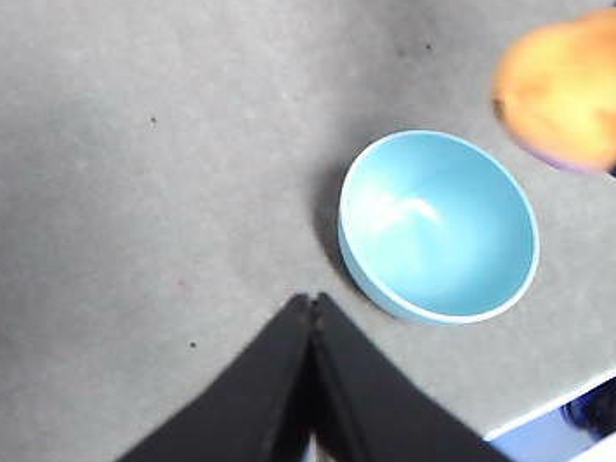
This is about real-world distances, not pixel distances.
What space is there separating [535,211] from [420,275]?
0.356 ft

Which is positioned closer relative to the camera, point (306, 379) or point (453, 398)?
point (306, 379)

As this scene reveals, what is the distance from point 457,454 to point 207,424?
27 millimetres

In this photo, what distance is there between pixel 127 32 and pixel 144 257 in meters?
0.161

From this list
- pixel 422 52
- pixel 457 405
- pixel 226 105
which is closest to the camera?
pixel 457 405

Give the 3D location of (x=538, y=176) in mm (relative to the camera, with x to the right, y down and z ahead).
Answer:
(162, -39, 552)

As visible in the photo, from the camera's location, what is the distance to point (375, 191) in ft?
1.620

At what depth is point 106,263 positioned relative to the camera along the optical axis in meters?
0.450

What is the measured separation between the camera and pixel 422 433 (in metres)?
0.087

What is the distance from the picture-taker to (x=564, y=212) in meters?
0.545

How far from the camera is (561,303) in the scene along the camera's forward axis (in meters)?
0.514

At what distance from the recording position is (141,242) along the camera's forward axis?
46.0 cm

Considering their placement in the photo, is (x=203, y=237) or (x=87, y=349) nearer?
(x=87, y=349)

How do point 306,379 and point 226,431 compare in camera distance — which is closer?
point 226,431

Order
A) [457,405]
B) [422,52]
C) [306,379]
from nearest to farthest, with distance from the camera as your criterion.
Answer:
[306,379]
[457,405]
[422,52]

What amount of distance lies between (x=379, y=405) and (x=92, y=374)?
356 mm

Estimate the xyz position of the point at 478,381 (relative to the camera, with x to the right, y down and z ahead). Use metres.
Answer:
(0.101, 0.089, 0.479)

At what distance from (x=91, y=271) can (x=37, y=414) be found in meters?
0.080

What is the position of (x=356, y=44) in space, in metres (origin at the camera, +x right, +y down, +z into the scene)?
(0.035, -0.135, 0.559)

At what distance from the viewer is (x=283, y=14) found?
0.554 meters

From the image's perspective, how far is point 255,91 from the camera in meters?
0.522

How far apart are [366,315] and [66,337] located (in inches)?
6.75

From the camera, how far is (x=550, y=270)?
20.61 inches
